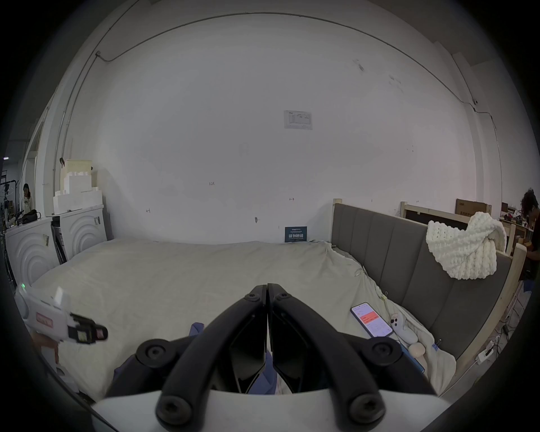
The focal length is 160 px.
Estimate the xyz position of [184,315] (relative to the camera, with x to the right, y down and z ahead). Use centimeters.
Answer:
(-29.5, 33.9, 42.7)

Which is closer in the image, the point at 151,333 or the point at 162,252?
the point at 151,333

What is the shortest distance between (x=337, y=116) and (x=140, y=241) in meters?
2.001

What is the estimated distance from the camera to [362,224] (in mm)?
738

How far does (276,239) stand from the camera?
1.255 metres

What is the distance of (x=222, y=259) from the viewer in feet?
2.930

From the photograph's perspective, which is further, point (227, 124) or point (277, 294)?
point (227, 124)

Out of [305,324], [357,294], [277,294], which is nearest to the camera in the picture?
[305,324]

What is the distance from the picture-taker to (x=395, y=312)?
35.0cm

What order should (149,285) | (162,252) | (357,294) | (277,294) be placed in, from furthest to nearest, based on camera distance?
(162,252) > (149,285) > (357,294) > (277,294)

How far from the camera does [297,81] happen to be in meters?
1.035

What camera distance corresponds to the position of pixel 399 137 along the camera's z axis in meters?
1.145

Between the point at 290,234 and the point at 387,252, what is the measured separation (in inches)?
31.23

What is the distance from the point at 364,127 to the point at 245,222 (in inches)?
52.76

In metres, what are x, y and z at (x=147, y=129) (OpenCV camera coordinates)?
(-1.125, -0.795, 1.029)

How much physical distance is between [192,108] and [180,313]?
4.649ft

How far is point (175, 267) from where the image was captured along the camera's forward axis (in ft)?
2.463

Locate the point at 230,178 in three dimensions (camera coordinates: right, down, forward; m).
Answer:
(-0.303, -0.285, 1.161)

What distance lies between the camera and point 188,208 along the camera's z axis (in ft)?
3.867

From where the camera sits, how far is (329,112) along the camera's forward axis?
109.8 cm

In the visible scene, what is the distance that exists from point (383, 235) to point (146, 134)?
6.107 ft

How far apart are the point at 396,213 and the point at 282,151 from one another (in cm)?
127.7

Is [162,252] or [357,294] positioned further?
[162,252]
